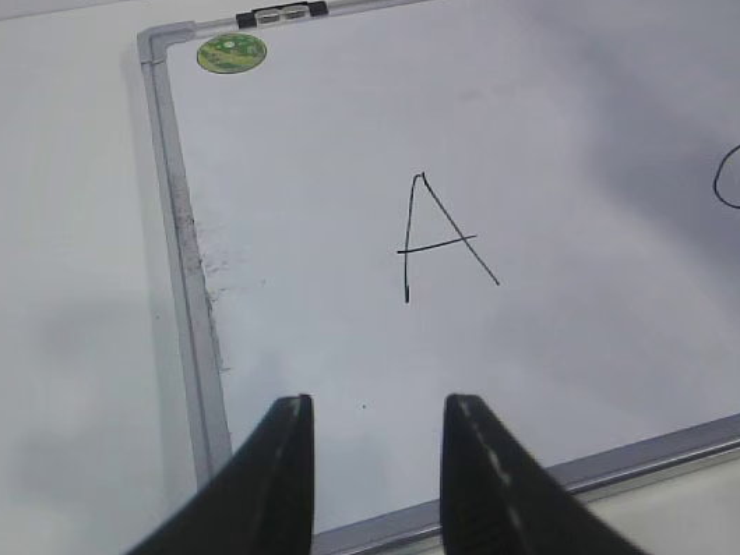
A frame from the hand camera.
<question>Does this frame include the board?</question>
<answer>yes</answer>
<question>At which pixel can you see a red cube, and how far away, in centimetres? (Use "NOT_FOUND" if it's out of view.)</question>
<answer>NOT_FOUND</answer>
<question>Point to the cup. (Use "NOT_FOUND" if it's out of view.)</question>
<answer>NOT_FOUND</answer>
